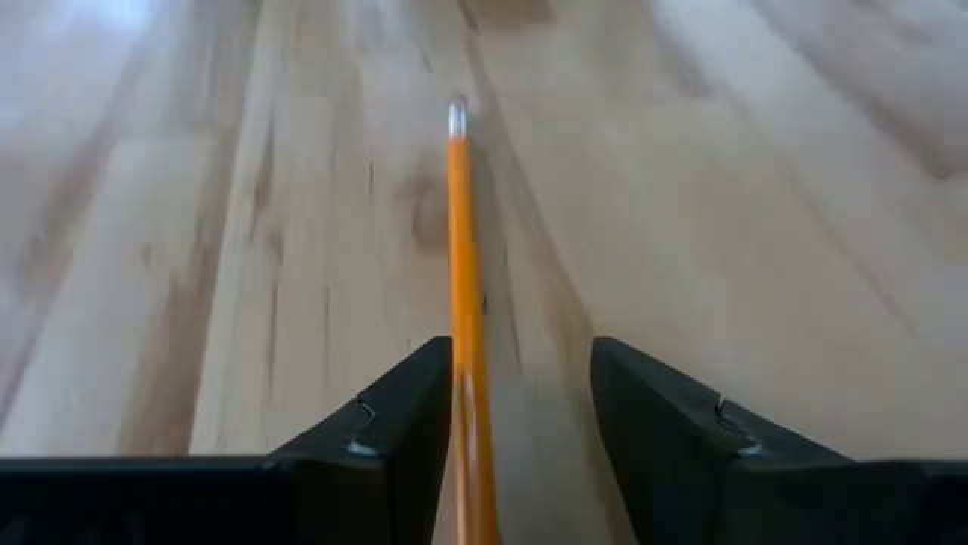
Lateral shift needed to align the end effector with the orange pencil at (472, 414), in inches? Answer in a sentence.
Seen from the wrist camera, the orange pencil at (472, 414) is offset from the fingertips by 0.5 in left.

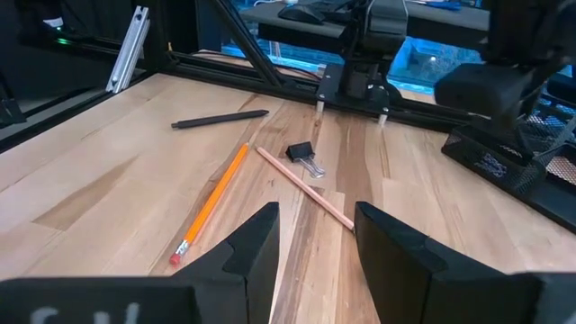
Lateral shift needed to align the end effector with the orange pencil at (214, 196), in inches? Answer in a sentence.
Seen from the wrist camera, the orange pencil at (214, 196) is offset from the fingertips by 3.5 in left.

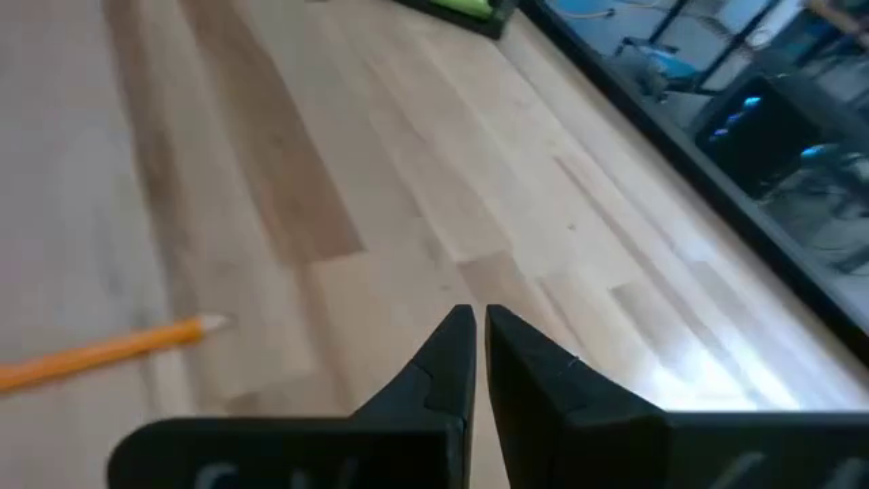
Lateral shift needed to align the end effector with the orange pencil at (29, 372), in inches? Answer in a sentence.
Seen from the wrist camera, the orange pencil at (29, 372) is offset from the fingertips by 5.7 in left.

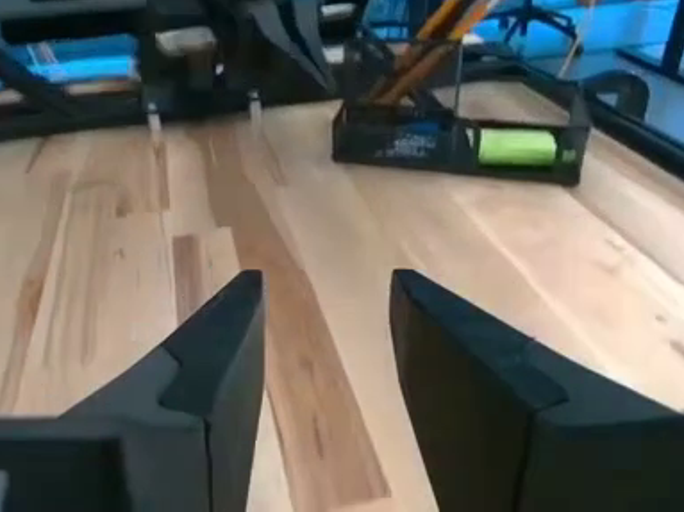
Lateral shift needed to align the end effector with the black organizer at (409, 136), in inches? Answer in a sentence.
Seen from the wrist camera, the black organizer at (409, 136) is offset from the fingertips by 3.8 in right.

